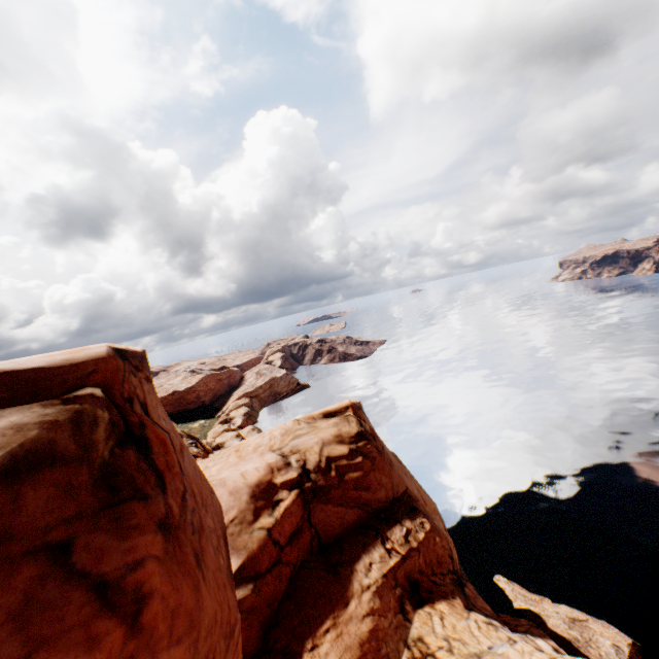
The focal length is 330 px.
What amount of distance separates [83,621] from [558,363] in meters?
86.9

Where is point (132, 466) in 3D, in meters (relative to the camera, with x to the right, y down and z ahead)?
(-3.00, 2.09, 5.01)

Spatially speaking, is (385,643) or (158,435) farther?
(385,643)

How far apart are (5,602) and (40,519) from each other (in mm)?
821

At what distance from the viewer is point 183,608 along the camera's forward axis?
175 inches

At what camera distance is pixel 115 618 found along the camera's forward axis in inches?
141

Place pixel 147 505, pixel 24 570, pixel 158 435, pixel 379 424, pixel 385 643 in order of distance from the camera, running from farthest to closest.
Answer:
pixel 379 424, pixel 385 643, pixel 158 435, pixel 147 505, pixel 24 570

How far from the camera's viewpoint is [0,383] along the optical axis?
16.9 ft

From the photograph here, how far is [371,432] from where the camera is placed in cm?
2270

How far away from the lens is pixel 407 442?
182 ft

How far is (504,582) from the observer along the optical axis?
28406 millimetres

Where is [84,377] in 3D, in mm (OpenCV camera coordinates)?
(-4340, 850, 5848)

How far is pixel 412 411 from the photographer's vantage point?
219ft

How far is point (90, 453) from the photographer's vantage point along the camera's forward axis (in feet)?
15.8

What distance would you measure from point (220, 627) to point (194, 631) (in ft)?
3.52

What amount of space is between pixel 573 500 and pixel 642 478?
8.39 metres

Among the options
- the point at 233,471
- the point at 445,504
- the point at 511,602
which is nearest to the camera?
the point at 233,471

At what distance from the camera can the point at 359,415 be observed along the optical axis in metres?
25.5

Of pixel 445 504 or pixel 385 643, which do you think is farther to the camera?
pixel 445 504

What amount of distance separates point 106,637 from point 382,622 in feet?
45.7

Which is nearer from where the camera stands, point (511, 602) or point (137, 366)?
point (137, 366)

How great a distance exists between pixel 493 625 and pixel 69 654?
1757 cm

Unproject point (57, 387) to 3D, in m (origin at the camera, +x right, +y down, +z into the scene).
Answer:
(-4.51, 0.96, 5.46)
